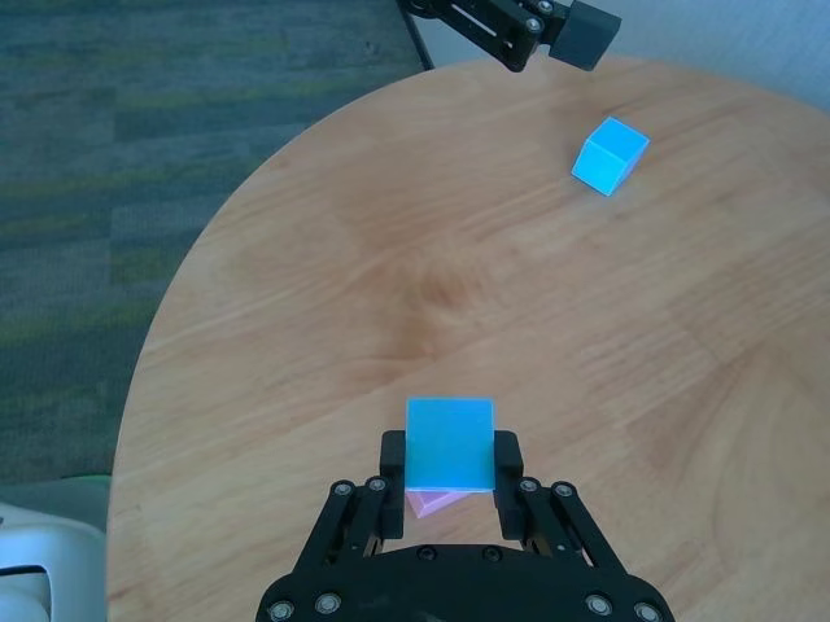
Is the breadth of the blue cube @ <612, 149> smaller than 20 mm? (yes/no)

No.

